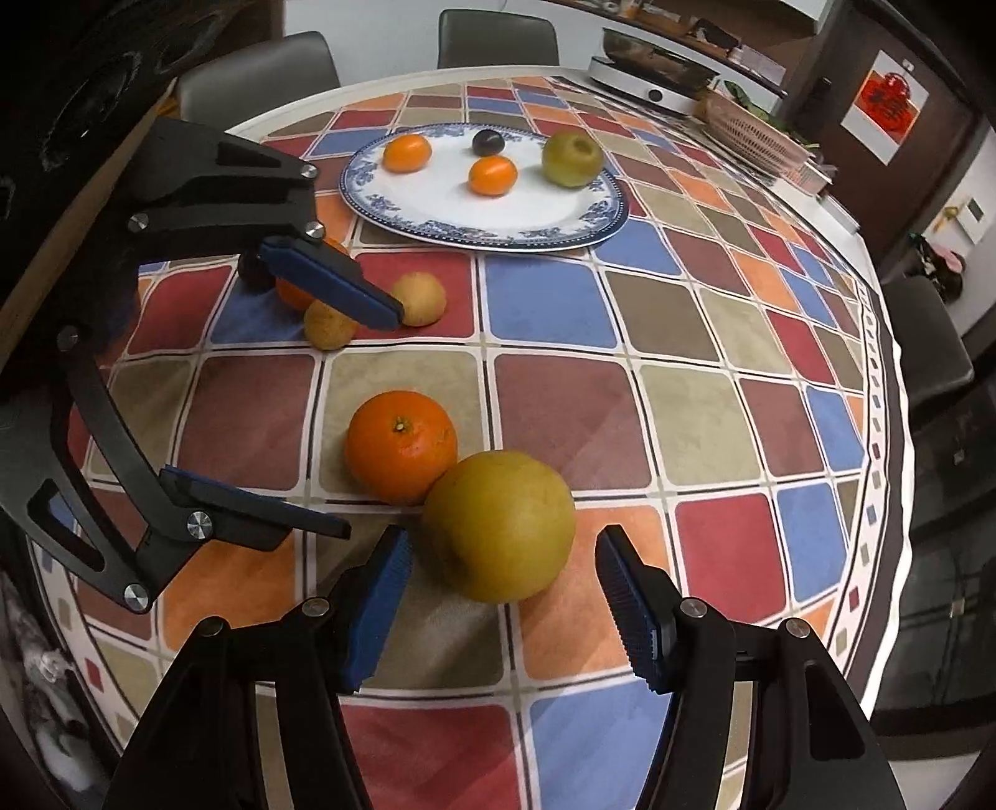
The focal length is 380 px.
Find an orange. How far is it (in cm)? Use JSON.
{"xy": [401, 446], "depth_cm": 11.9}
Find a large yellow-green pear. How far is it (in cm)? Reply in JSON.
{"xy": [499, 525], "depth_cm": 10.2}
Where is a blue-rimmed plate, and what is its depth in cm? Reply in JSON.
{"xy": [435, 230], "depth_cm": 19.6}
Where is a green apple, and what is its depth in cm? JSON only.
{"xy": [572, 159], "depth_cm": 22.7}
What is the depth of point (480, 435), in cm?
15.9
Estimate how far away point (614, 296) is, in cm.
21.2
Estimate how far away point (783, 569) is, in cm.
15.5
